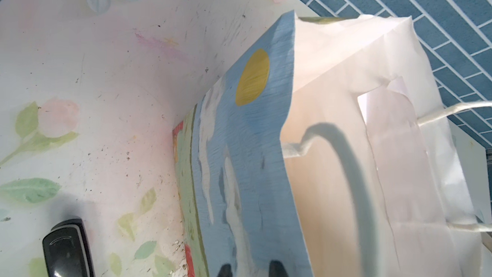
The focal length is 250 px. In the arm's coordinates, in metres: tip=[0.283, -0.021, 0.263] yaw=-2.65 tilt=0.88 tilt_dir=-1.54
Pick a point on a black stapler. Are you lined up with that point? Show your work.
Black stapler: pixel (67, 255)
Going straight down, the gripper lands at: (244, 273)
Gap right in the picture ~ -0.075 m
Gap up in the picture ~ -0.015 m, after correcting for the viewing angle (in raw pixels, the point is above the landing spot)
Picture right, in the arm's axes = (cos(yaw), sin(yaw)) = (cos(-2.65), sin(-2.65)) = (-0.882, -0.472)
Picture up, in the arm's axes = (-sin(yaw), cos(yaw)) = (0.472, -0.882)
Move = gap right * picture right + gap up * picture up = -0.075 * (-0.882, -0.472) + (-0.015) * (0.472, -0.882) = (0.059, 0.049) m
Goal = tip + move = (0.283, -0.021) + (0.059, 0.049) = (0.342, 0.028) m
Length of the move = sqrt(0.059**2 + 0.049**2) = 0.077 m
Lined up (within 0.02 m)? 0.077 >= 0.02, so no
